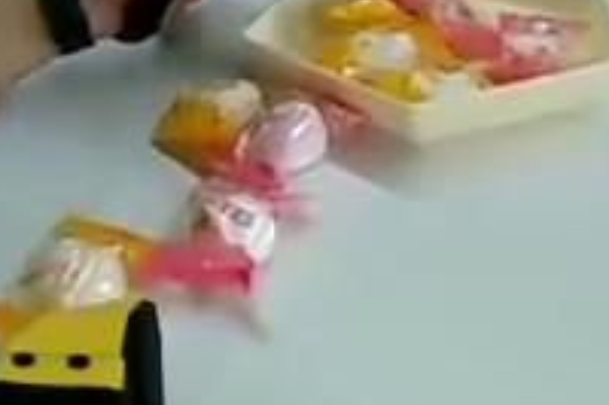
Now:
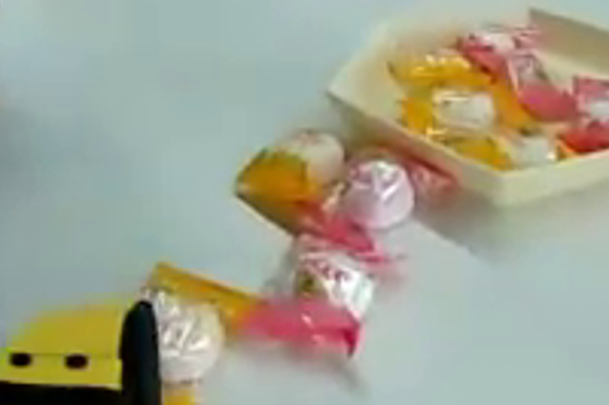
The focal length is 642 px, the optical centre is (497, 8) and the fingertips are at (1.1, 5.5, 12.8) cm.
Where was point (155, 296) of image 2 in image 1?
[60, 244]
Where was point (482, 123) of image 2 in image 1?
[402, 61]
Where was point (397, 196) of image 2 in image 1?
[307, 135]
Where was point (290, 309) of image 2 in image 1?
[189, 250]
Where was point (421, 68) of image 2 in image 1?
[343, 11]
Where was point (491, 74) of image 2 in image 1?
[414, 14]
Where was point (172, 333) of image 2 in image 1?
[72, 278]
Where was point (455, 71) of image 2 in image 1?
[377, 12]
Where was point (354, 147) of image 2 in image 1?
[270, 90]
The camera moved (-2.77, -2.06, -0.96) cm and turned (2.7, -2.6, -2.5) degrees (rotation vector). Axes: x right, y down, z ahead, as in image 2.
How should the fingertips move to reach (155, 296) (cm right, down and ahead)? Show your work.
Match in image 1: (60, 244)
Lens distortion: too large to triangulate
Depth by eye ≈ 19.1 cm
Right of the camera ≈ -12.4 cm
Down from the camera ≈ 10.4 cm
Offset = (right, down, depth) − fingertips = (-12.4, 10.4, 19.1) − (1.1, 5.5, 12.8) = (-13.5, 4.9, 6.3) cm
Between the fingers? no
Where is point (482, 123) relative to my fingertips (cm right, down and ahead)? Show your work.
Match in image 1: (402, 61)
Lens distortion: small
Without the rotation = (402, 61) rotated by (-2.7, 2.6, 2.5) degrees = (428, 88)
Shift in x = 428 − 482 = -54 px
Pixels from centre = 428 − 497 = -69 px
Depth = (focal length × move right − pixels from centre × move ahead) ÷ shift = (642 × (-2.77) − (-69) × (-0.96)) ÷ (-54) = (-1778.34 − 66.24) ÷ (-54) = -1844.58 ÷ (-54) = 34.2 cm
Right of the camera = (x − centre x) × depth ÷ focal length = (482 − 497) × 34.2 ÷ 642 = -0.8 cm
Down from the camera = (y − centre y) × depth ÷ focal length = (123 − 8) × 34.2 ÷ 642 = 6.1 cm
Offset = (right, down, depth) − fingertips = (-0.8, 6.1, 34.2) − (1.1, 5.5, 12.8) = (-1.9, 0.6, 21.4) cm
Between the fingers? no
